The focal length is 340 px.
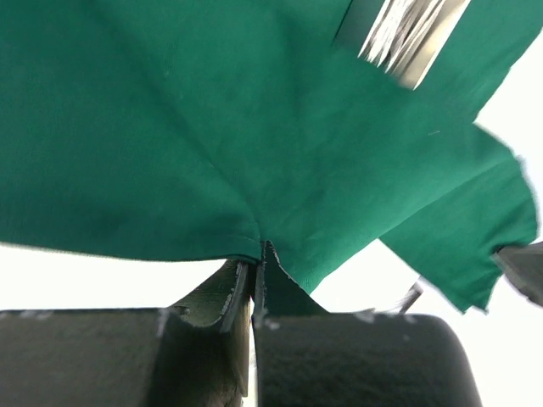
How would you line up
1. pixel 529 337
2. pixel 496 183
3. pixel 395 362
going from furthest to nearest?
pixel 529 337
pixel 496 183
pixel 395 362

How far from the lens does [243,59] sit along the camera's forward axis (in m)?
0.21

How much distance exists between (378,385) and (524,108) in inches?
25.16

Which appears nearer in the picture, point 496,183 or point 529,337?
point 496,183

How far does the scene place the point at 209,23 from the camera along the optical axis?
185mm

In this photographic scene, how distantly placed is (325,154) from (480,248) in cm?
22.3

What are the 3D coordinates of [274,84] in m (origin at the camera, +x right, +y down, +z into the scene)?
(0.003, -0.083, 0.226)

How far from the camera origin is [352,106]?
0.26 meters

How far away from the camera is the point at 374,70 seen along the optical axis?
0.867ft

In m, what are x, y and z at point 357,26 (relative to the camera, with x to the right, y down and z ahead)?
(0.063, -0.130, 0.238)

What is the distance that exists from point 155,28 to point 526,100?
0.56 meters

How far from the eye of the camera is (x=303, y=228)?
23.5cm

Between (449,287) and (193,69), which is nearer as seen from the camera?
(193,69)

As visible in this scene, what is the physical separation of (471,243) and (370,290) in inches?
12.72

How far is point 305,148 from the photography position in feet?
0.81

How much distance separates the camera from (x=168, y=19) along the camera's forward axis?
0.17 meters

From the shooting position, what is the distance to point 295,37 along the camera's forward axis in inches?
8.65

